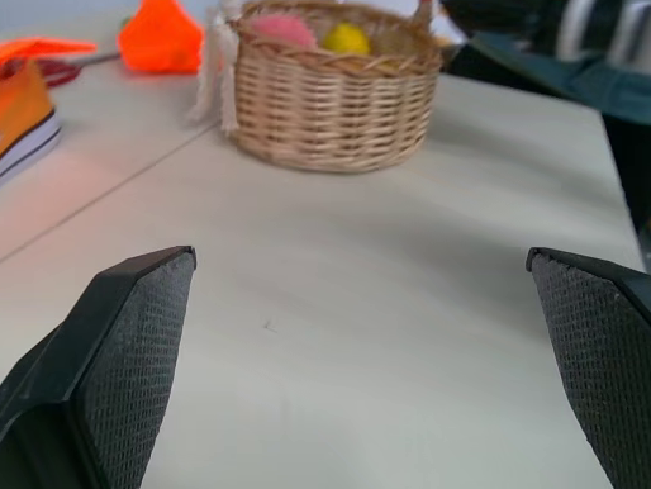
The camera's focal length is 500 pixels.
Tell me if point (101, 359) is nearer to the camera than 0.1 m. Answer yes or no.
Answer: Yes
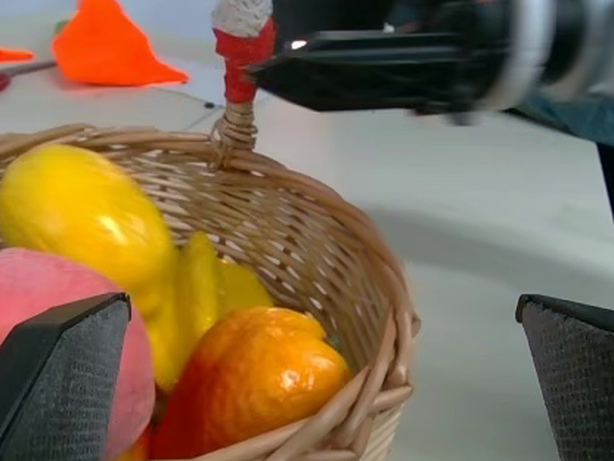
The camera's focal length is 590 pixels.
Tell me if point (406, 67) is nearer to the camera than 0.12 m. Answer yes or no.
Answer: No
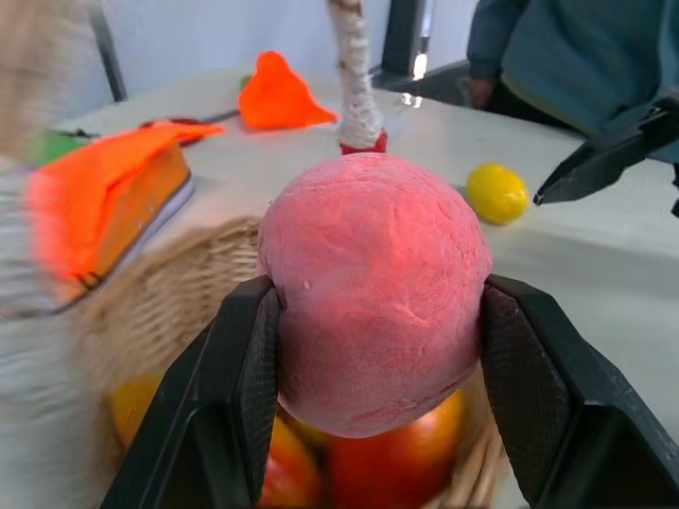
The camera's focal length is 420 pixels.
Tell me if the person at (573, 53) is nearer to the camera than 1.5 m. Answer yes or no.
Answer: Yes
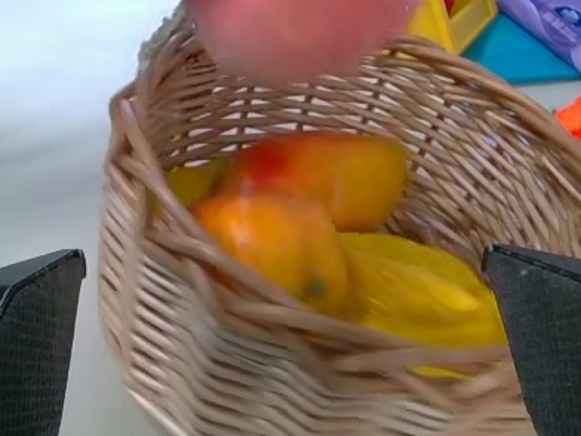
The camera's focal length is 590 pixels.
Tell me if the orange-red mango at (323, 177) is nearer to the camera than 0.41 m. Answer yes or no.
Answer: Yes
